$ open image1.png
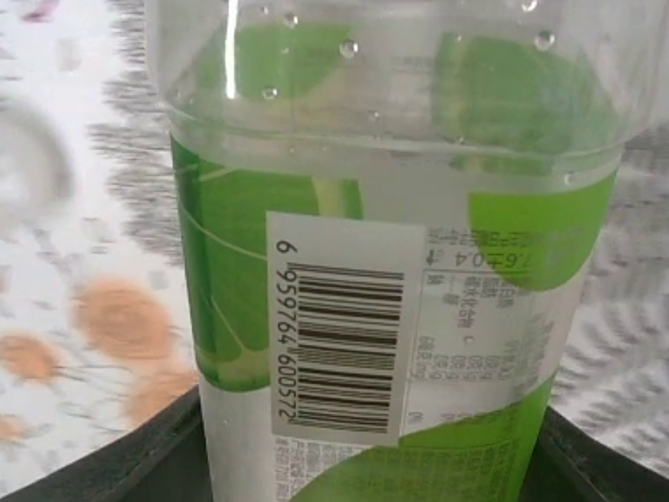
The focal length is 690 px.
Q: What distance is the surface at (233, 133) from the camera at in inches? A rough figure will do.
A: 3
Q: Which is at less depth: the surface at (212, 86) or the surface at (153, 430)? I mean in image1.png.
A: surface at (212, 86)
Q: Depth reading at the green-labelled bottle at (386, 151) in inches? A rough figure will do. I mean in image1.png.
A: 3
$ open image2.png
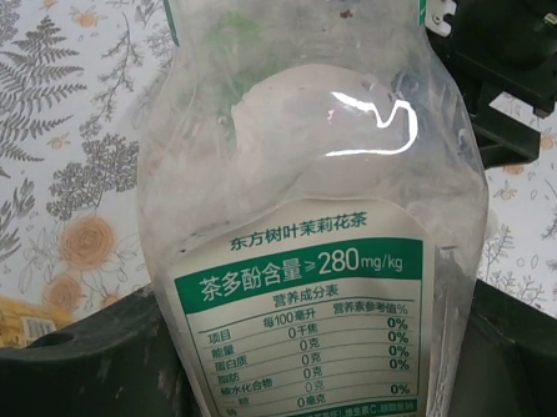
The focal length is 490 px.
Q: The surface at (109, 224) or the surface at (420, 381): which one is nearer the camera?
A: surface at (420, 381)
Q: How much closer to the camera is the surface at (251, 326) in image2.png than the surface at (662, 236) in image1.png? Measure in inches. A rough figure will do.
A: 4
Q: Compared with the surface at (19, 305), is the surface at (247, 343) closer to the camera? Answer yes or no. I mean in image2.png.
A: Yes
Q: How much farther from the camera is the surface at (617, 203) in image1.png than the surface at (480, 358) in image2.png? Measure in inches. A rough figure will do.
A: 4
